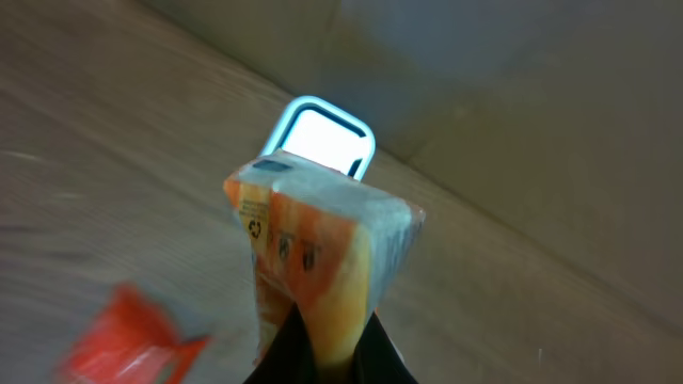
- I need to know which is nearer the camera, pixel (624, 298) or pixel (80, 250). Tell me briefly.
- Looks like pixel (80, 250).
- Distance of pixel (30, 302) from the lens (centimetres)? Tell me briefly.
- Roughly 29.1 centimeters from the viewpoint.
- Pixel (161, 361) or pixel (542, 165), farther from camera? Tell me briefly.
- The farther one is pixel (542, 165).
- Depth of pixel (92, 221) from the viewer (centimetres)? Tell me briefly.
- Close to 32.4 centimeters.
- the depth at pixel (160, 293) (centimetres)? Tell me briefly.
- It's roughly 31.8 centimeters from the lens.
